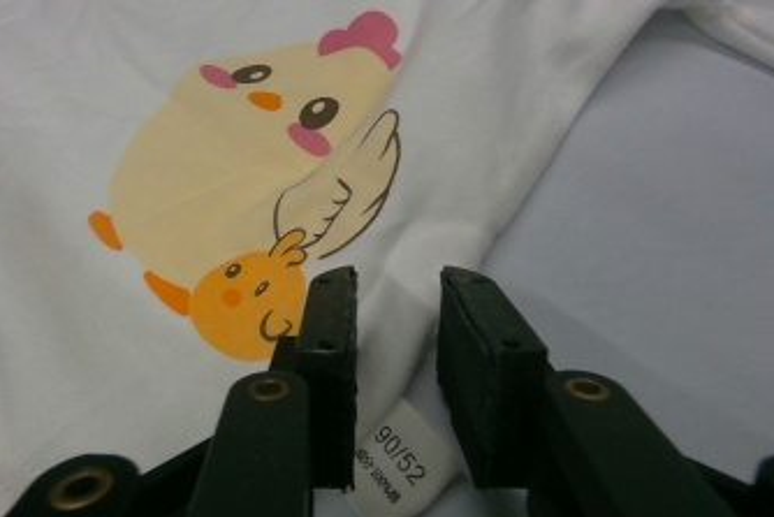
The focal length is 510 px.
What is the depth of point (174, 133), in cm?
15.3
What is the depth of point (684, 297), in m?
0.107
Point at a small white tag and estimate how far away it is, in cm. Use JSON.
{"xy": [397, 467], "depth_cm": 9.8}
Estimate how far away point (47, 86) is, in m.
0.174
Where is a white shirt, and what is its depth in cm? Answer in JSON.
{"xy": [15, 288], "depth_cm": 13.0}
